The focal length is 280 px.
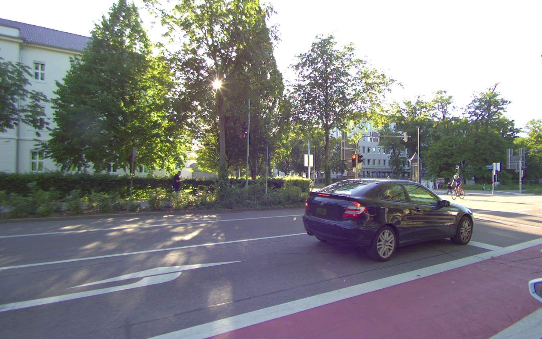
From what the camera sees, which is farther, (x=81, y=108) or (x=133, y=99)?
(x=133, y=99)

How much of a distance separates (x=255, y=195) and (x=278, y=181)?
6.67 m

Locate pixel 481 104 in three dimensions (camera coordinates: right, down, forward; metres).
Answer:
(35.05, -10.78, 46.81)

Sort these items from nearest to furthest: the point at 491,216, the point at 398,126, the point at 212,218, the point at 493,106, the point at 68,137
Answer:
1. the point at 212,218
2. the point at 491,216
3. the point at 68,137
4. the point at 493,106
5. the point at 398,126

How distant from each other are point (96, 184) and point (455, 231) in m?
17.6

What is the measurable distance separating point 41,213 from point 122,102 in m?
12.2

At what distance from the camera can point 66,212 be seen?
10200 mm

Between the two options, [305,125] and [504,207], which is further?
[305,125]

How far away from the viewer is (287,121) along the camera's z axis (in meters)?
15.5

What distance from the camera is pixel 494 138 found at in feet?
154

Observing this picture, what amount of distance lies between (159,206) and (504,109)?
5987 cm

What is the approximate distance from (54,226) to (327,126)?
14.2 metres

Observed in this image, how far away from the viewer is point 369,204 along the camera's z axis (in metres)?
4.72

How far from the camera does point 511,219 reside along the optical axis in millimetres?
9514

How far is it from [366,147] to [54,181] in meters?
72.6

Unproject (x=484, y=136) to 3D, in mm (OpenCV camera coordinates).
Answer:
(34585, -5598, 45498)

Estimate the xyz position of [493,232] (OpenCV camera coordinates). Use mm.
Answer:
(5824, 1546, 7340)

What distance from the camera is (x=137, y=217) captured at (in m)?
10.0

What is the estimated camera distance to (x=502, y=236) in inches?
271

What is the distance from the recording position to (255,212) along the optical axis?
11.7m

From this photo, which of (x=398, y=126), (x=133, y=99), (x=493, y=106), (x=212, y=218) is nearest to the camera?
(x=212, y=218)

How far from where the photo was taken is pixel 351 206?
480 cm
